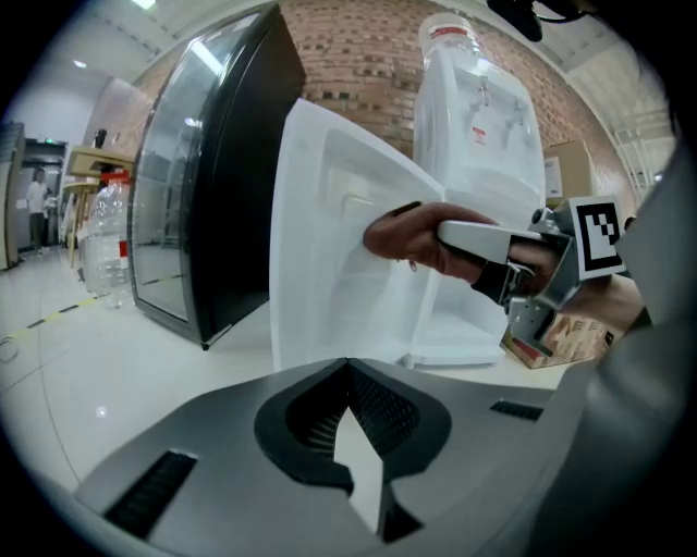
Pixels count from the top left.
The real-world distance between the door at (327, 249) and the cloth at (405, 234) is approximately 91 mm.
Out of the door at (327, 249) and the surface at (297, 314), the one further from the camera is the door at (327, 249).
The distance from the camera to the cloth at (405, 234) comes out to 177 mm.
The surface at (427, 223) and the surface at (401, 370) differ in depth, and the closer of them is the surface at (401, 370).
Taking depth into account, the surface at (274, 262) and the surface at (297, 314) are 53 mm apart.
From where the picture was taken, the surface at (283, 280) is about 130 mm away.
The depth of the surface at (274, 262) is 126 mm.
